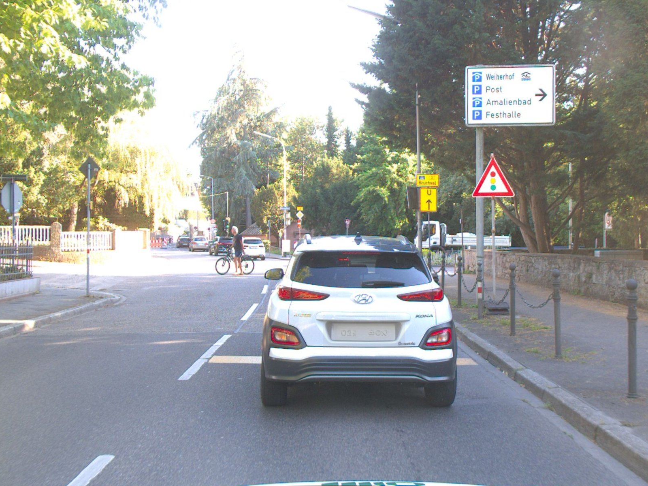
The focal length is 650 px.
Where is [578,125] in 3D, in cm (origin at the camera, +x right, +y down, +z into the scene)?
(751, -331, 1909)

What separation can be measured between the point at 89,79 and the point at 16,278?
584 cm

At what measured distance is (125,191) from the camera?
124 feet

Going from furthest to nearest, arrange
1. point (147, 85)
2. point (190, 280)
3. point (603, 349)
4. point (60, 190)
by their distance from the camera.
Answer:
point (60, 190) > point (190, 280) > point (147, 85) > point (603, 349)

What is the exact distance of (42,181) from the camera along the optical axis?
28.6 meters

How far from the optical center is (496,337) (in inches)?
378

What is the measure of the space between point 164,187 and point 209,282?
12187 mm

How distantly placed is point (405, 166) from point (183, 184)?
2630 cm

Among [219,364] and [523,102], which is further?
[523,102]

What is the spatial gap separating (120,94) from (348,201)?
135 feet

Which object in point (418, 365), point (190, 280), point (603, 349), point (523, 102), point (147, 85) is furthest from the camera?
point (190, 280)

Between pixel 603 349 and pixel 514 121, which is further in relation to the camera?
pixel 514 121

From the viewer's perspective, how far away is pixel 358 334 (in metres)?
5.42

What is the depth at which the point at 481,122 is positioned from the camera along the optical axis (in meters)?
13.7

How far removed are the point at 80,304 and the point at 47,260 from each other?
53.1ft

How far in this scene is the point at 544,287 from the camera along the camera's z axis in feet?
57.6

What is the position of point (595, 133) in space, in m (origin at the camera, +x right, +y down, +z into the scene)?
(7.41, -2.86, 17.65)

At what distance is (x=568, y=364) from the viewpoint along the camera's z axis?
747cm

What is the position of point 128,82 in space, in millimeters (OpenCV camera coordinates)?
(-5345, -4192, 17970)

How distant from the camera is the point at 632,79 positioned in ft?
40.9

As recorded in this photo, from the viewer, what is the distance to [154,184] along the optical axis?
31.6 metres

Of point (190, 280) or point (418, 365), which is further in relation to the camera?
point (190, 280)

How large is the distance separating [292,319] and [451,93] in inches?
635
